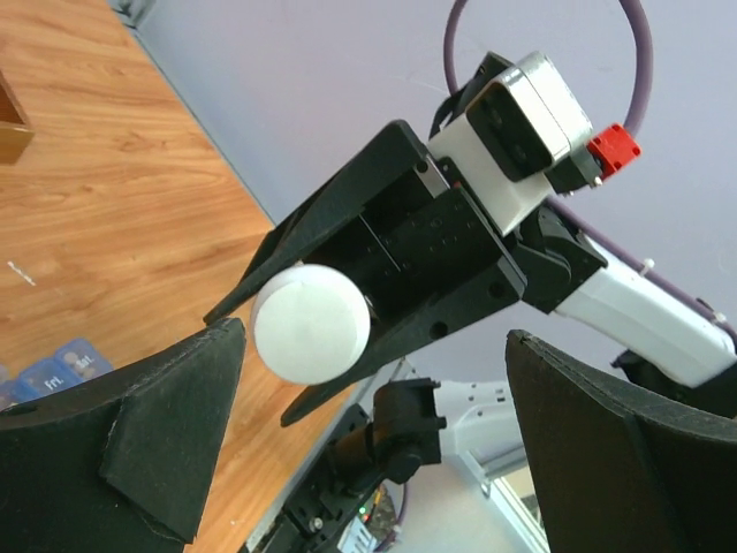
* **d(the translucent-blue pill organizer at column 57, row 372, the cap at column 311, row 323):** 267 mm.
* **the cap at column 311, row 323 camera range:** 164 mm.
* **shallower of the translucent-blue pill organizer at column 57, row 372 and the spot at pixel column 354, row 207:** The spot at pixel column 354, row 207.
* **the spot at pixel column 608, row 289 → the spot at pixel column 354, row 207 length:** 226 mm.
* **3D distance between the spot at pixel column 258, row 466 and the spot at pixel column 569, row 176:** 393 mm.
